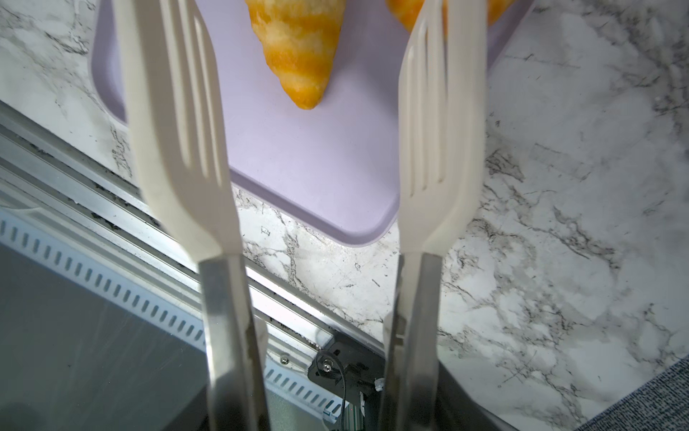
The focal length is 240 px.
How far off is the surface at (x=514, y=296) from whoever took this picture? Give it in inches. Use a full sentence.
=> Measured from the camera, the surface at (x=514, y=296) is 9.9 inches away.
What's the distance from my viewpoint to the surface at (x=369, y=353)? Give it in inches. Use a full sentence.
=> The camera is separated from the surface at (x=369, y=353) by 10.9 inches.
At what distance from the camera does the surface at (x=230, y=95) appear? Give it in inches. Use a full sentence.
=> The camera sees the surface at (x=230, y=95) at a depth of 7.7 inches.
The surface at (x=571, y=95) — depth? Give it in inches. Use a full sentence.
=> The surface at (x=571, y=95) is at a depth of 7.6 inches.
Range to the surface at (x=368, y=190)? Give it in inches. Use a full sentence.
=> Measured from the camera, the surface at (x=368, y=190) is 8.5 inches away.
